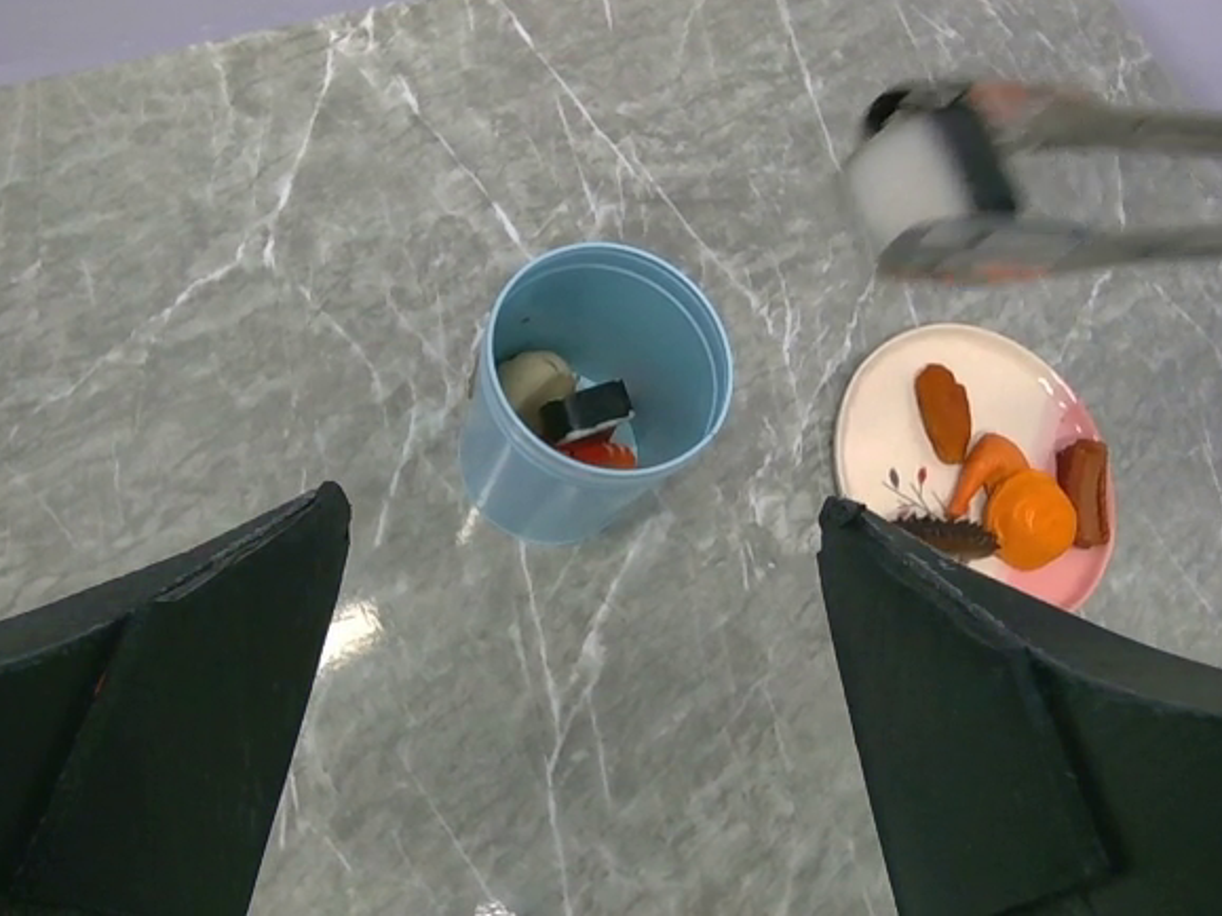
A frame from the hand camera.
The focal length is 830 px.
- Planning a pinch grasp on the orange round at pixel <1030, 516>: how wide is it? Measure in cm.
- 5.2 centimeters
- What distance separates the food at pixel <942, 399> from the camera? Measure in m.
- 0.541 meters
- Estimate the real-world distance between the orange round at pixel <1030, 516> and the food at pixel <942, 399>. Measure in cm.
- 9.0 centimeters
